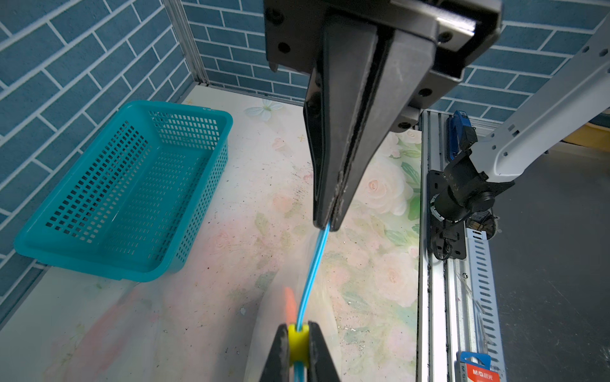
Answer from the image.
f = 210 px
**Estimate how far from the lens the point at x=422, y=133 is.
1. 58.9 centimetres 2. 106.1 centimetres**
1. 58.9 centimetres

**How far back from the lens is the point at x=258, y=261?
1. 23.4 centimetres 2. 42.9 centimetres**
2. 42.9 centimetres

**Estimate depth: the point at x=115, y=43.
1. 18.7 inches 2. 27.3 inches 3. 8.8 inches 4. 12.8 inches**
1. 18.7 inches

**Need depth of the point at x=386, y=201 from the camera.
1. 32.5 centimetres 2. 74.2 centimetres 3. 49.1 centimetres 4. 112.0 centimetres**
3. 49.1 centimetres

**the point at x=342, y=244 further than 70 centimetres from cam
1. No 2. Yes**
1. No

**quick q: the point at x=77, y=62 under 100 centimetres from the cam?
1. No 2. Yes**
2. Yes

